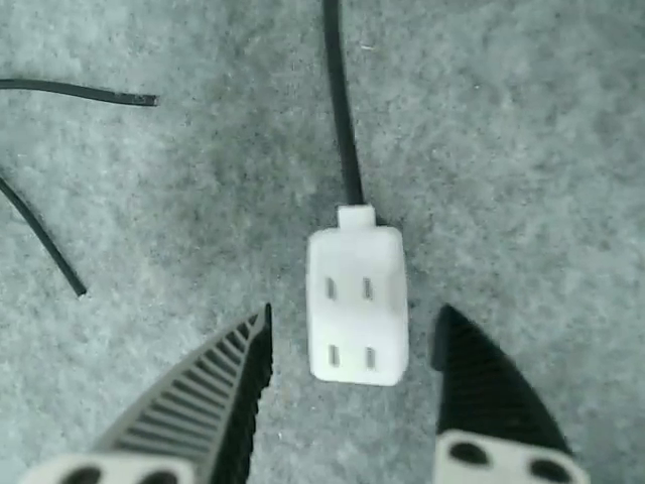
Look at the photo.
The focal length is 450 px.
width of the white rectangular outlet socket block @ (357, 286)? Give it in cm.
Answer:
3
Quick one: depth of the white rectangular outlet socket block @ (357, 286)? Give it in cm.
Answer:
14
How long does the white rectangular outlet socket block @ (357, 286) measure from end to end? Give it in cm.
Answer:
6
